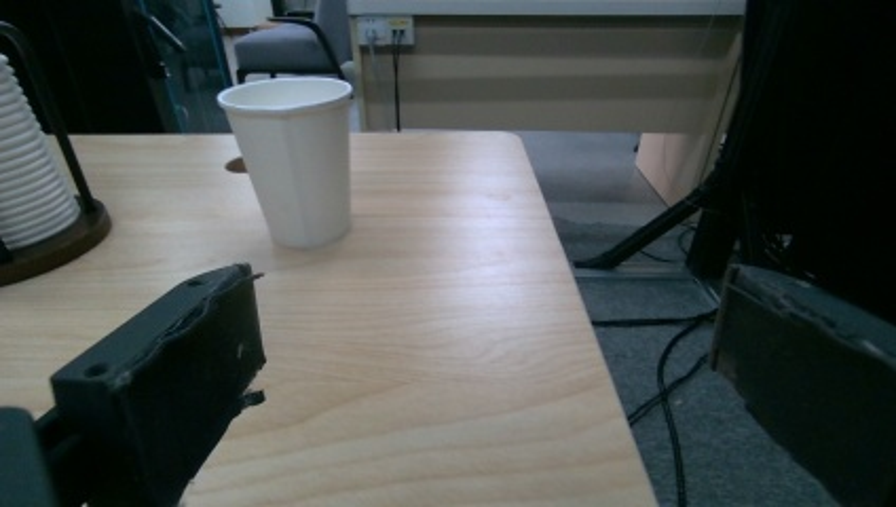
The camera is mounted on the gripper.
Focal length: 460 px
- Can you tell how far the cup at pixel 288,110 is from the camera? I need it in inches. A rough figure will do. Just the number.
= 9
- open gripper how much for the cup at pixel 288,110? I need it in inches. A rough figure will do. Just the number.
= 2
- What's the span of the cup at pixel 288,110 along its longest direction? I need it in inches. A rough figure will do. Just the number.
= 4
